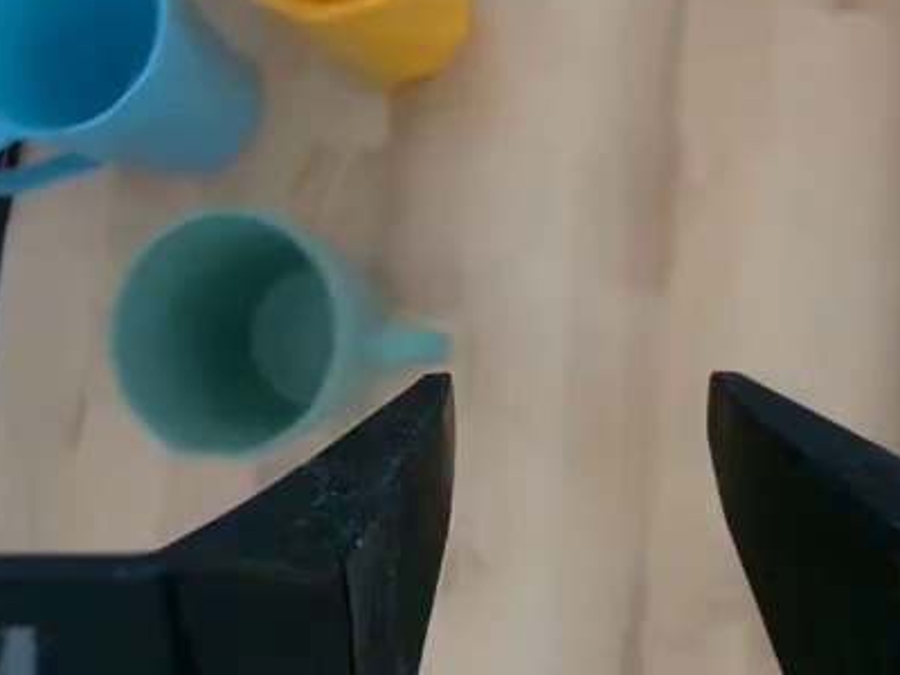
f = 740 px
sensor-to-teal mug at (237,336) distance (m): 0.322
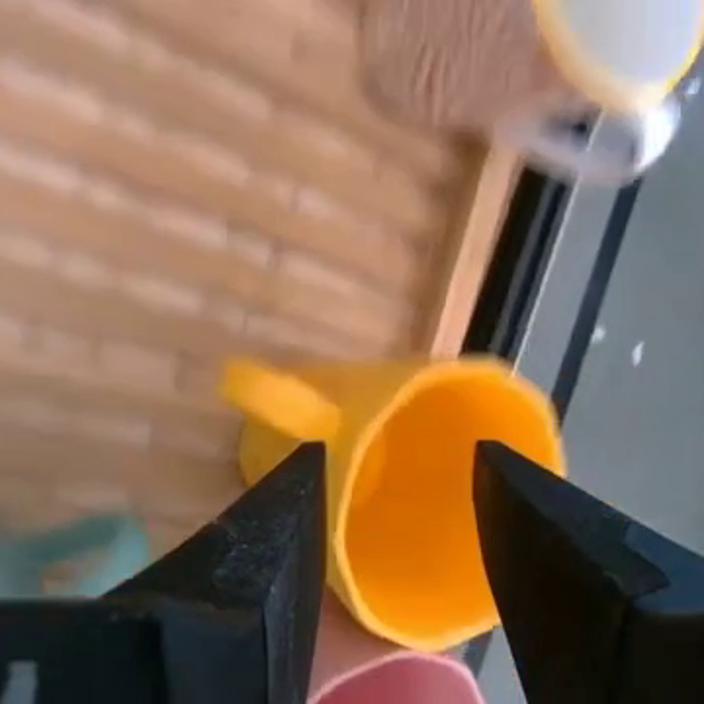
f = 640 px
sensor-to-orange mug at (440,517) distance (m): 0.242
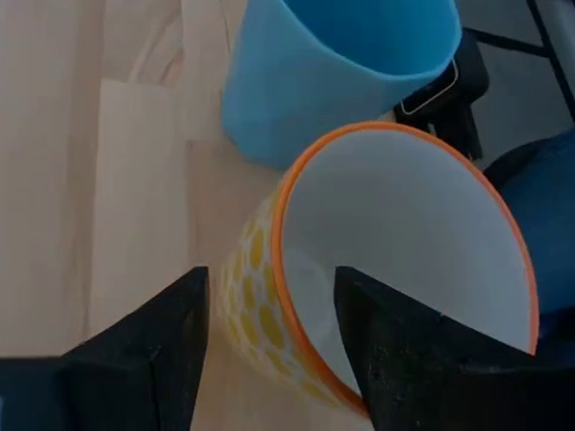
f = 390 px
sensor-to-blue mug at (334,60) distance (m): 0.145
